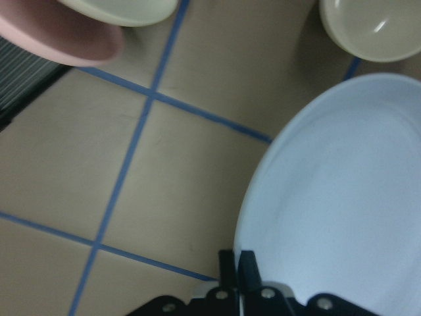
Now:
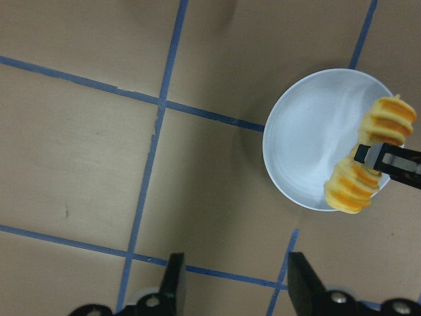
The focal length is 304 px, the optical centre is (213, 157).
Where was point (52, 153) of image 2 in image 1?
[110, 136]
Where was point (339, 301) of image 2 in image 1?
on the gripper
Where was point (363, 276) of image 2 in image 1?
out of view
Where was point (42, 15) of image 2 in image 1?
out of view
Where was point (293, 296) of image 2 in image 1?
on the gripper
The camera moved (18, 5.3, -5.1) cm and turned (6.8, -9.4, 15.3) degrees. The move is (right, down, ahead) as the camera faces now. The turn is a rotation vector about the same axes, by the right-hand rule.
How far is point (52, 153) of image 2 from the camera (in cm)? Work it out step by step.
Same point in image 1: (110, 136)
Lens distortion: small
Without the rotation = (110, 136) rotated by (-6.8, 9.4, -15.3) degrees = (165, 192)
Shift in x = 165 - 52 = 113 px
Pixels from centre = 165 - 213 = -48 px
Depth = (focal length * move right - pixels from centre * move ahead) / shift = (304 * 18 - (-48) * (-5.1)) / 113 = (5472 - 244.8) / 113 = 5227.2 / 113 = 46.3 cm
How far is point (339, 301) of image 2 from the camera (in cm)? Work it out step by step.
Same point in image 1: it moves with the camera, so can't triangulate
Depth ~ 10.8 cm
